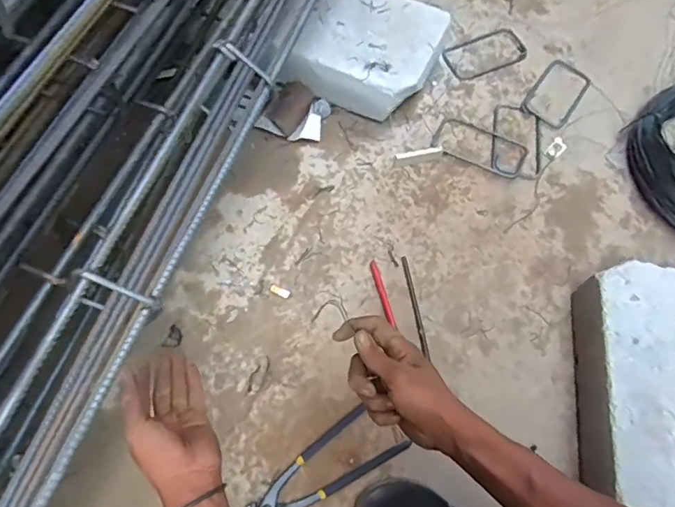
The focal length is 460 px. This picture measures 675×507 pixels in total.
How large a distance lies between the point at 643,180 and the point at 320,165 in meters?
0.48

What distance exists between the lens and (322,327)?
2.052 feet

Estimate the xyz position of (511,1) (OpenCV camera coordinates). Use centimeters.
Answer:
(31.6, -45.7, 88.7)

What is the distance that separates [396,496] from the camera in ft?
1.70

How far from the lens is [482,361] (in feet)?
2.02

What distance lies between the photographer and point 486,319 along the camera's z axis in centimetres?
64.1

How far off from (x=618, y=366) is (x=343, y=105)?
531 millimetres

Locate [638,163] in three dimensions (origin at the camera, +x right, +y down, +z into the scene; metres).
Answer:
(0.449, -0.133, 0.717)

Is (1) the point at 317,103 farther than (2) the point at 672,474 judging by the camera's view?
Yes

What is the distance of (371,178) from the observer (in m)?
0.72

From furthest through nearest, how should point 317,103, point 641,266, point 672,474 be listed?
point 317,103
point 641,266
point 672,474

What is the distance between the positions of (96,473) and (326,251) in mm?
400

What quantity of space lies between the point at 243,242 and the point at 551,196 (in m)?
0.47

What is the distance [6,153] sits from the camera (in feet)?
1.45

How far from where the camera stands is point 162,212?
518 millimetres

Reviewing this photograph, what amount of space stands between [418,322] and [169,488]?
0.37 m

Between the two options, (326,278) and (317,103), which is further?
(317,103)

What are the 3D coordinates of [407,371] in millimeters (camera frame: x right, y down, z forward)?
(63, 107, 417)

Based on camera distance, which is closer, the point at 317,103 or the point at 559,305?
the point at 559,305

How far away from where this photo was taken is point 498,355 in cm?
62.2

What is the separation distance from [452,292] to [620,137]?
1.289ft

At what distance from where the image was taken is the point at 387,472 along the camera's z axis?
1.805 feet

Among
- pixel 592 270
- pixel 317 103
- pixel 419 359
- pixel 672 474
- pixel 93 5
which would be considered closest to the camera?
pixel 93 5
